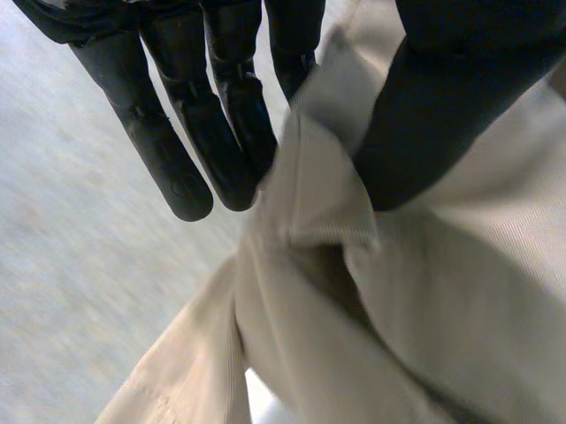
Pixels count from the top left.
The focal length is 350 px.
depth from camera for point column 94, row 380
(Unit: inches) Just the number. 20.9
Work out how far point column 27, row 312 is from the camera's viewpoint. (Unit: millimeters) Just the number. 516
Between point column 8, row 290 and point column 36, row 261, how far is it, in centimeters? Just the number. 5.3
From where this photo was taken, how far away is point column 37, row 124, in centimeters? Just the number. 55.4
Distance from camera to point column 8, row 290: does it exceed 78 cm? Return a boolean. false
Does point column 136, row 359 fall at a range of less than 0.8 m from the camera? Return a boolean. true
